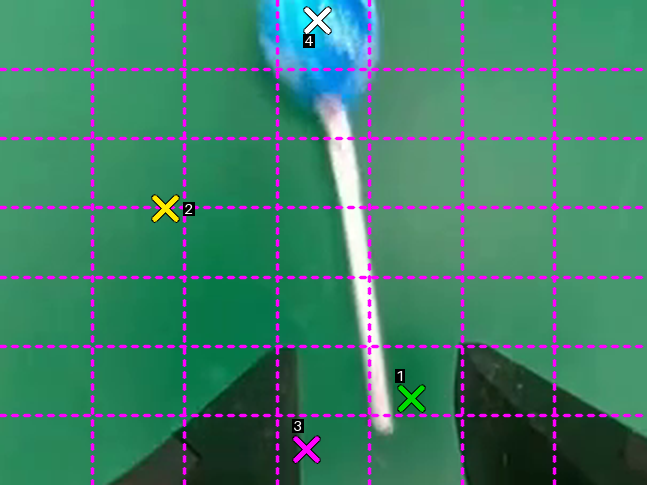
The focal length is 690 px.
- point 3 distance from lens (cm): 12.6
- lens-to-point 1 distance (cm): 12.8
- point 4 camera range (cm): 11.0
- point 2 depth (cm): 12.3
